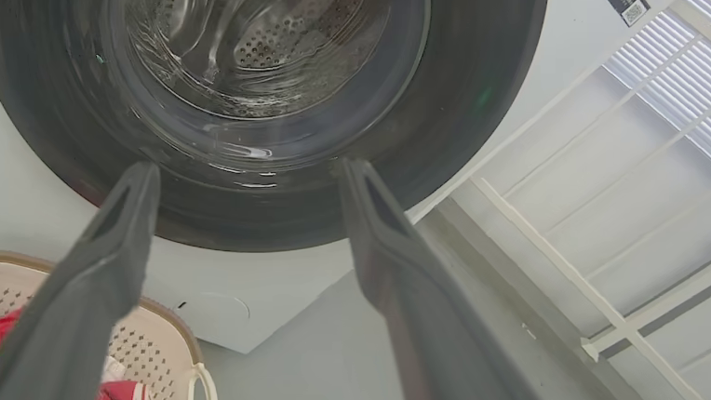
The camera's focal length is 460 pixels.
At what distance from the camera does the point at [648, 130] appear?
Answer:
2.27 m
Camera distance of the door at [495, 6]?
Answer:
0.41 m
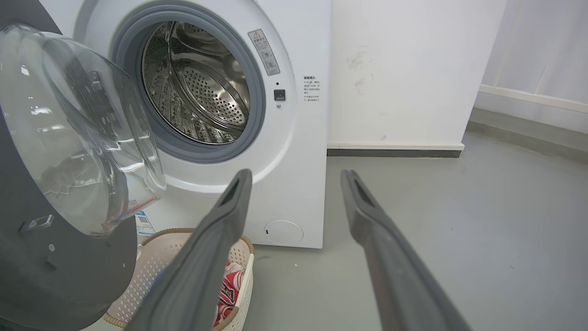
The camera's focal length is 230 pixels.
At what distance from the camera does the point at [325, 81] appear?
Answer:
0.41 m
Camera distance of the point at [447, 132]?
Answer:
1.04 m
